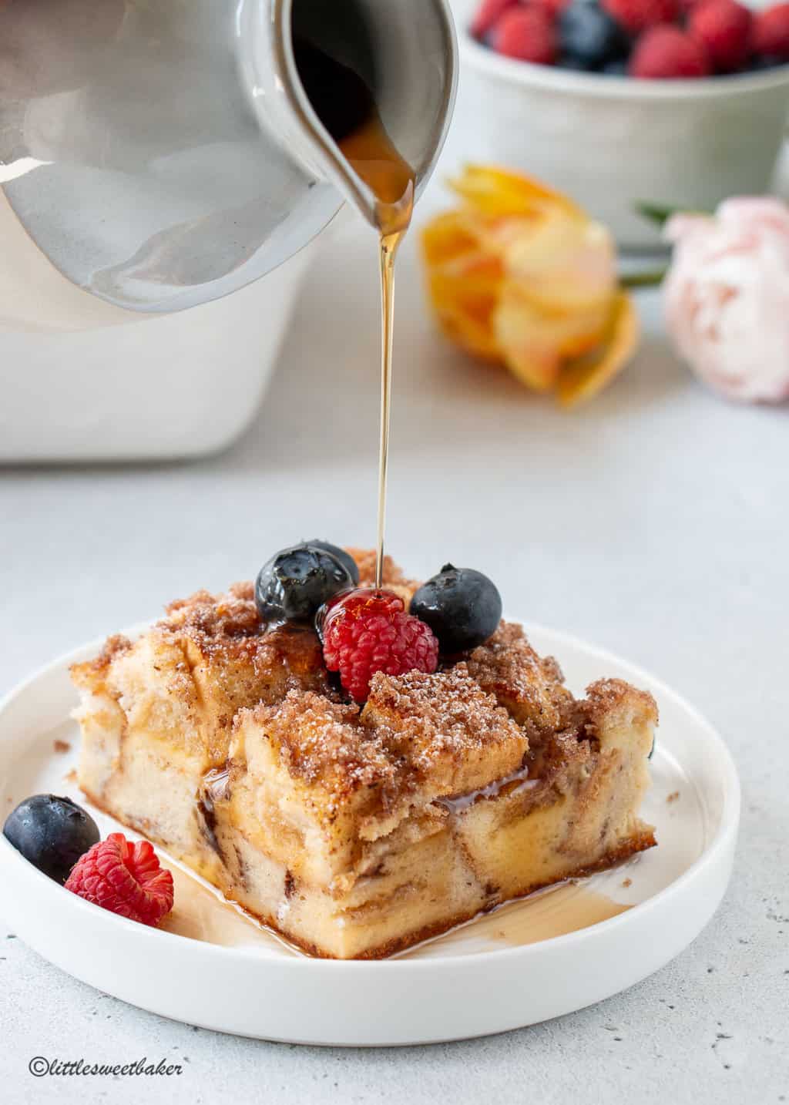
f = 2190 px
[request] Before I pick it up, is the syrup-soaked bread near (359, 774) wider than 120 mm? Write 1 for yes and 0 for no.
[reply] 0
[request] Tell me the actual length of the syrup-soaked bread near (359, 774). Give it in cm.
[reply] I make the syrup-soaked bread near (359, 774) about 9.5 cm.
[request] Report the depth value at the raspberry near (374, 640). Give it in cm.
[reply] The camera is 36.8 cm from the raspberry near (374, 640).
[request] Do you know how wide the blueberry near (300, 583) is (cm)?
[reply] Something like 1.7 cm.
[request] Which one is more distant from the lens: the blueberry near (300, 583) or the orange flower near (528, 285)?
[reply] The orange flower is further away.
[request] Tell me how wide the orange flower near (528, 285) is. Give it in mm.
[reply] Somewhere near 52 mm.
